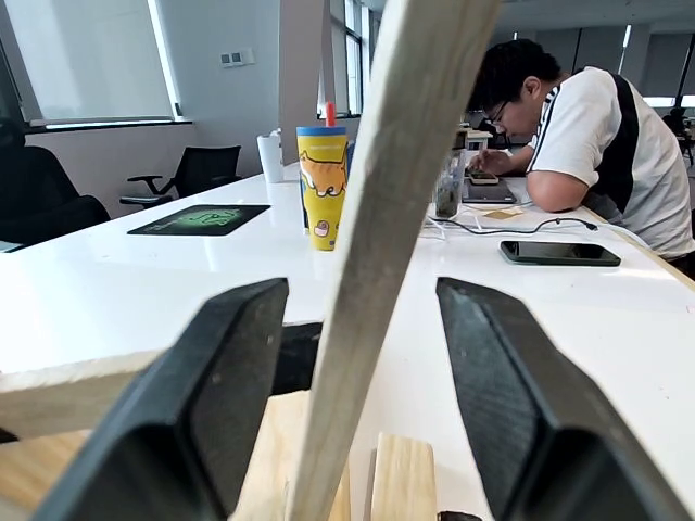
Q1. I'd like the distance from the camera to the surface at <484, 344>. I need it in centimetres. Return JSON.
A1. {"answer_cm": 6.9}

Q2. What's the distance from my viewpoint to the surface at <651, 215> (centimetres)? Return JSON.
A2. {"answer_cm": 80.2}

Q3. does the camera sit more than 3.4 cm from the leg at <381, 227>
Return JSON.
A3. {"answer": true}

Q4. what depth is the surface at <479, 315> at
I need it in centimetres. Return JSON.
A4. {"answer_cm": 7.1}

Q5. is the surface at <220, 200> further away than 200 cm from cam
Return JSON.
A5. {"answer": false}

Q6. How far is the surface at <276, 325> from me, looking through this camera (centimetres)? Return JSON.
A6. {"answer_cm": 8.8}

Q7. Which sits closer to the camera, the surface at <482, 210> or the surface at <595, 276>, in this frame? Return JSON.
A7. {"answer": "surface at <595, 276>"}

